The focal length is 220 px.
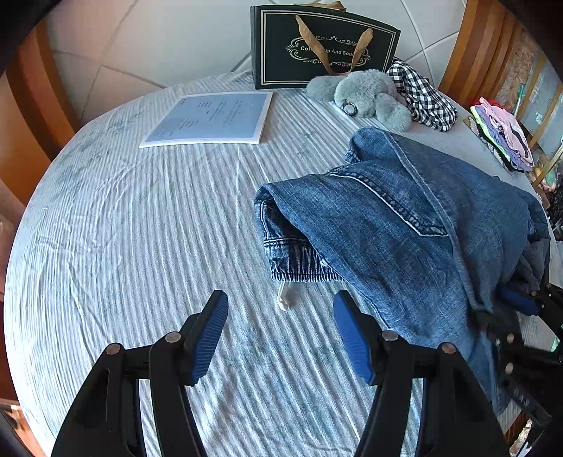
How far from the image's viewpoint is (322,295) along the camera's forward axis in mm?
177

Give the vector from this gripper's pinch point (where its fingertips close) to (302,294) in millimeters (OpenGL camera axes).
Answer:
(20, -11, -46)

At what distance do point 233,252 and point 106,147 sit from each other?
0.335 meters

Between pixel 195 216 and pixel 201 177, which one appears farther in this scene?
pixel 201 177

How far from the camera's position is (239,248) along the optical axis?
0.636ft

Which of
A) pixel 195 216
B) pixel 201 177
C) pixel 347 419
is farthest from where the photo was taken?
pixel 201 177

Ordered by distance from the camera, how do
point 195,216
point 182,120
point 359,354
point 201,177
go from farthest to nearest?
point 182,120 > point 201,177 > point 195,216 > point 359,354

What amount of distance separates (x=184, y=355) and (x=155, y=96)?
52.4cm

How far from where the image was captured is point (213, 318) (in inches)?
3.53

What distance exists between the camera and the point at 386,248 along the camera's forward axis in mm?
139

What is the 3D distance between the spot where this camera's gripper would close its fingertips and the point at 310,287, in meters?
0.056

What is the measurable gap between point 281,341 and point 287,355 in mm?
12

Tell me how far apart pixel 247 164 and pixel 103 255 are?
199mm

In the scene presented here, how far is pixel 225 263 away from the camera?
7.35 inches

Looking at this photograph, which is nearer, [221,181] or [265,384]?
[265,384]

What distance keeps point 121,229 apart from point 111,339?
12.0 cm

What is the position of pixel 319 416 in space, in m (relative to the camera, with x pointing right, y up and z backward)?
(0.032, -0.141, -0.128)

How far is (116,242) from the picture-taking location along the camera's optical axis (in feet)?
0.626

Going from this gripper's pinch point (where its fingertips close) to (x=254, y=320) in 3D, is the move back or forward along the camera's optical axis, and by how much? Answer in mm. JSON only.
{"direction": "forward", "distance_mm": 35}

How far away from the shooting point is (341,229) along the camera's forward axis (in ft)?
0.479

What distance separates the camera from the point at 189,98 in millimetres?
328

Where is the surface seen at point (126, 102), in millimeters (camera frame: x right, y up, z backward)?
(-493, 444, -463)

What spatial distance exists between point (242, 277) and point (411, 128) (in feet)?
1.301

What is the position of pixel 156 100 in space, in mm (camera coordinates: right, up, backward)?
(-263, 298, -340)

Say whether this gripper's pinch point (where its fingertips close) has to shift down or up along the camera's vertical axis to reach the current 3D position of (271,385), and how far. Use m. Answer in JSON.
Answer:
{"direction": "down", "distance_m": 0.080}

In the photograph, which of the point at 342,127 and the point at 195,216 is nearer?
the point at 195,216

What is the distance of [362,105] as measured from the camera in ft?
0.916
